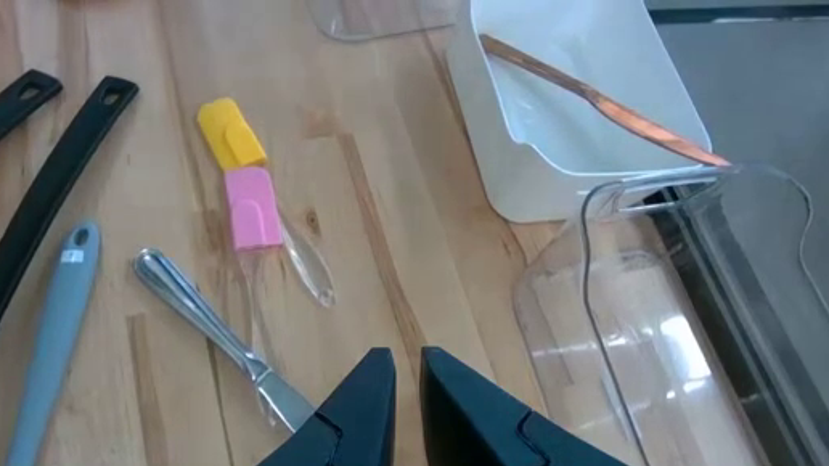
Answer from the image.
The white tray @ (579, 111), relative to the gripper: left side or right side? right
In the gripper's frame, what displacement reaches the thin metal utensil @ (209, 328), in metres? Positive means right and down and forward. (-0.10, 0.08, 0.19)
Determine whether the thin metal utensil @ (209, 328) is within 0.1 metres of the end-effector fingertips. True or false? False
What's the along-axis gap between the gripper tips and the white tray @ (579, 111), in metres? 0.36
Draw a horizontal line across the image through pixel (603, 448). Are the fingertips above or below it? Above
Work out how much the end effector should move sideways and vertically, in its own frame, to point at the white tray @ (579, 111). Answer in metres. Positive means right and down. (0.17, -0.04)
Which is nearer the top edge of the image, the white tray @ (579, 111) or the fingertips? The white tray @ (579, 111)
